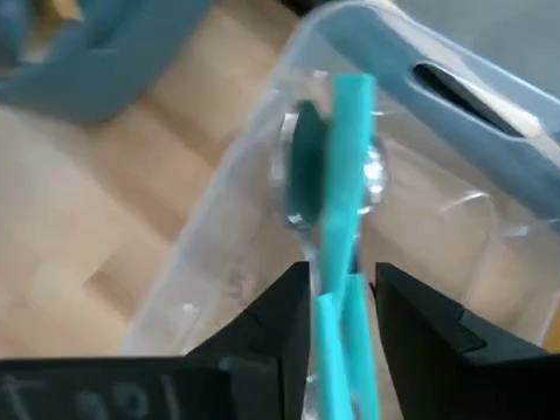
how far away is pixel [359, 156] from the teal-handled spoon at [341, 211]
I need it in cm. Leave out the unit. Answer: 2.5
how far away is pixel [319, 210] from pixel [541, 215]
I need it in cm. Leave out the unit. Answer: 12.3
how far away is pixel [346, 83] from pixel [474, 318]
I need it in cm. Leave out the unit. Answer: 12.1
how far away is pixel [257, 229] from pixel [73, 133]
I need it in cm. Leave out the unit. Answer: 11.0
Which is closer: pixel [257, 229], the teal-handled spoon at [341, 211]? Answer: teal-handled spoon at [341, 211]
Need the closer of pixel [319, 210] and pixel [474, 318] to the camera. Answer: pixel [474, 318]
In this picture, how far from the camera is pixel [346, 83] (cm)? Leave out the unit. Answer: 16.3
